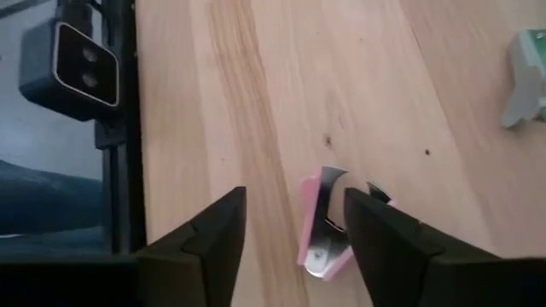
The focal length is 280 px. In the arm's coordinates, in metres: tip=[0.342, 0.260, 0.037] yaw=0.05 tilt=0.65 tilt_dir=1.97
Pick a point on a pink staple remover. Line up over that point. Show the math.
Pink staple remover: at (327, 223)
Where the gripper would land: (310, 205)
Offset right in the picture ≈ 0.008 m
Offset up in the picture ≈ -0.009 m
Picture right, in the arm's axes = (cos(yaw), sin(yaw)) = (cos(0.05), sin(0.05)) = (0.999, 0.050)
Picture up, in the arm's axes = (-sin(yaw), cos(yaw)) = (-0.050, 0.999)
Move = offset right × picture right + offset up × picture up = 0.008 × (0.999, 0.050) + (-0.009) × (-0.050, 0.999) = (0.008, -0.009) m
New position = tip + move = (0.342, 0.260) + (0.008, -0.009) = (0.350, 0.251) m
Length of the move = √(0.008² + (-0.009)²) = 0.012 m
Lined up already (within 0.02 m)? 0.012 < 0.02, so yes
